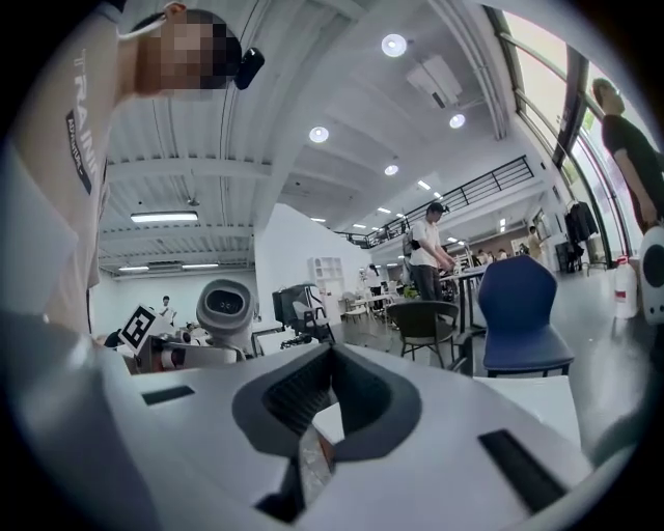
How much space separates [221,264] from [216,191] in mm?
3071

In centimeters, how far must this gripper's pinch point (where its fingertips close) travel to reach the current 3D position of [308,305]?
276.3

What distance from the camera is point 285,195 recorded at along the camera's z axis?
7.19 metres

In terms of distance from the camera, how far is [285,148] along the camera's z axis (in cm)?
142.3

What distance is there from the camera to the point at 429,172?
17.643 ft

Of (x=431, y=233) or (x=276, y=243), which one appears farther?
(x=276, y=243)

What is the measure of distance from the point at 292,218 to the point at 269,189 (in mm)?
2626

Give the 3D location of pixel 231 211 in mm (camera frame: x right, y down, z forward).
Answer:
(-1992, -1077, 2607)

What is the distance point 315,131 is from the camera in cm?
347.7

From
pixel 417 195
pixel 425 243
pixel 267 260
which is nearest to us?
pixel 425 243

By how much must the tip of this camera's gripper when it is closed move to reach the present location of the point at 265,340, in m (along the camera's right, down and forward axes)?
(-0.684, 0.683, 1.280)

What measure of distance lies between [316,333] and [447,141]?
764.4cm

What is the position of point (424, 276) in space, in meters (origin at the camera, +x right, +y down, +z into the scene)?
(1.081, 0.118, 1.720)

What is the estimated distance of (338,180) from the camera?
6678 mm

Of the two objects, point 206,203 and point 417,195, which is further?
point 417,195

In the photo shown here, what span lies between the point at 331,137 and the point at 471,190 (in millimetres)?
5415

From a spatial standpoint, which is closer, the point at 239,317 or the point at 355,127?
the point at 239,317

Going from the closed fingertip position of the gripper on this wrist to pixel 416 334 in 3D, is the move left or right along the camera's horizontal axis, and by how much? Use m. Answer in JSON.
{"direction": "right", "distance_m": 0.565}

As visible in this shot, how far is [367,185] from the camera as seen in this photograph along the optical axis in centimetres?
737.2

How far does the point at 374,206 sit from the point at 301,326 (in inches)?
278.51

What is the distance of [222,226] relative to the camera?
9.994 feet

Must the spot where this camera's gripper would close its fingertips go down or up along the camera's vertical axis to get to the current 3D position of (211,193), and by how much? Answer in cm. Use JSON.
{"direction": "up", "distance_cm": 123.8}

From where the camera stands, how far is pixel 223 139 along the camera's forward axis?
1.23 m

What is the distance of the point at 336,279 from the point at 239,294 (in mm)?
4561

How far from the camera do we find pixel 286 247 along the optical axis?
4134 mm

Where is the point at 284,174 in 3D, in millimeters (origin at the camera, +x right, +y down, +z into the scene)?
(-636, -1171, 1767)

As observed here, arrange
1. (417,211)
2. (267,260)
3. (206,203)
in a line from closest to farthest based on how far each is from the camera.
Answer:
(206,203) → (267,260) → (417,211)
